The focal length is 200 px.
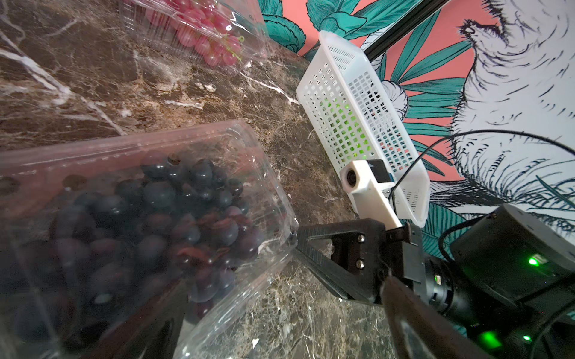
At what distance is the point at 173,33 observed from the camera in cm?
22.5

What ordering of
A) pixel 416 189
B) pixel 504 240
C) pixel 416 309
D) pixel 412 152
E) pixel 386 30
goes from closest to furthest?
pixel 416 309 → pixel 504 240 → pixel 416 189 → pixel 412 152 → pixel 386 30

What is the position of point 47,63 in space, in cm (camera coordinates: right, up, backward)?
(-18.8, 8.2, -16.0)

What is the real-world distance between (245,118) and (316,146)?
0.533ft

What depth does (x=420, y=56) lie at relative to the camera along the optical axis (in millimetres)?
539

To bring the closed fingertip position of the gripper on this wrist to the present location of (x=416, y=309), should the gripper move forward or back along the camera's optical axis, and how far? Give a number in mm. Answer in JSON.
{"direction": "back", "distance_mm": 23}

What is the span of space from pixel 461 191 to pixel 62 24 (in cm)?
72.3

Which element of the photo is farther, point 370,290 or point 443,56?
point 443,56

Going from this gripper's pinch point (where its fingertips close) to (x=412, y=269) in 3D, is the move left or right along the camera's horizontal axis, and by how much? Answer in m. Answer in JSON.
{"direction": "right", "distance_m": 0.096}

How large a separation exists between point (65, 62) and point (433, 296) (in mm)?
364

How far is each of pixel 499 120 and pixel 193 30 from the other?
2.027ft

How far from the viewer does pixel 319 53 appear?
335 millimetres

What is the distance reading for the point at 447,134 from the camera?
505mm

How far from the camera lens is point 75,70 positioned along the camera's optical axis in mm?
171

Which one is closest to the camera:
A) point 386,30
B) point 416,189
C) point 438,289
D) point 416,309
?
point 416,309

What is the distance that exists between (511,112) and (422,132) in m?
0.160

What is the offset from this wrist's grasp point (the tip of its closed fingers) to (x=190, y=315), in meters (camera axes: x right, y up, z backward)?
(-0.053, -0.026, -0.020)

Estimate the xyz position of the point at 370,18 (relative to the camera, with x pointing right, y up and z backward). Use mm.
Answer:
(227, 375, -519)

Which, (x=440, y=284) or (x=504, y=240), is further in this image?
(x=440, y=284)

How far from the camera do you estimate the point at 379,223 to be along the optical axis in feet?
0.583

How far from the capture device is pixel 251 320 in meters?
0.197

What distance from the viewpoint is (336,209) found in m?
0.365

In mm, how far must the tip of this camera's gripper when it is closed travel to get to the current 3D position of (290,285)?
164

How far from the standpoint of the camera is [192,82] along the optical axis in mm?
251

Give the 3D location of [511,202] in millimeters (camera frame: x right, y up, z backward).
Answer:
(494, -57, -433)

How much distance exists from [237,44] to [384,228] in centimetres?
25.4

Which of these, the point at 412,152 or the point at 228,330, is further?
the point at 412,152
